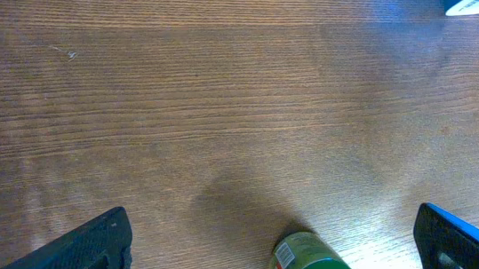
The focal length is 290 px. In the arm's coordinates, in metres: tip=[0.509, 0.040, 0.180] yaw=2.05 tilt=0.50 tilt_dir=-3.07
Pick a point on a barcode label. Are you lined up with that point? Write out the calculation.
Barcode label: at (284, 255)
Going straight down, the gripper lands at: (231, 154)
Error right in the image ≈ 0.048 m
Error up in the image ≈ -0.090 m
Image right, in the arm's axes = (cos(yaw), sin(yaw)) = (cos(2.05), sin(2.05)) = (-0.461, 0.887)
Image up, in the arm's axes = (-sin(yaw), cos(yaw)) = (-0.887, -0.461)
Move = error right × image right + error up × image up = 0.048 × (-0.461, 0.887) + (-0.090) × (-0.887, -0.461) = (0.058, 0.084) m
Target = tip + move = (0.509, 0.040) + (0.058, 0.084) = (0.567, 0.124) m
Length of the move = √(0.058² + 0.084²) = 0.102 m
Lined up (within 0.02 m)? 0.102 ≥ 0.02, so no
